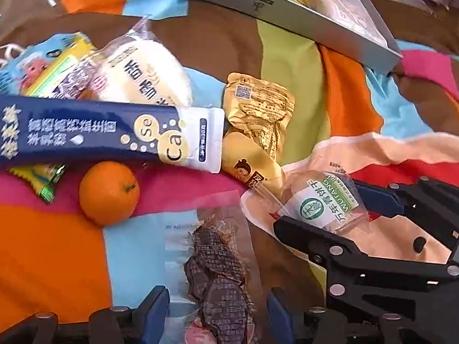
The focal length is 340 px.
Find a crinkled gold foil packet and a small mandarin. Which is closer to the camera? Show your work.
Crinkled gold foil packet: pixel (257, 112), depth ≈ 26.9 cm
Small mandarin: pixel (109, 193), depth ≈ 17.8 cm
Depths: 17.8 < 26.9
Answer: small mandarin
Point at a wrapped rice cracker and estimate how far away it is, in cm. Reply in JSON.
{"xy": [142, 75], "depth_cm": 20.4}
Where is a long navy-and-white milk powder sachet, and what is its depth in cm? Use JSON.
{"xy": [82, 137], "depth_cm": 17.4}
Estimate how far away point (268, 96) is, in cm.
27.5
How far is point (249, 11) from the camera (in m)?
0.289
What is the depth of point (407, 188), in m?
0.195
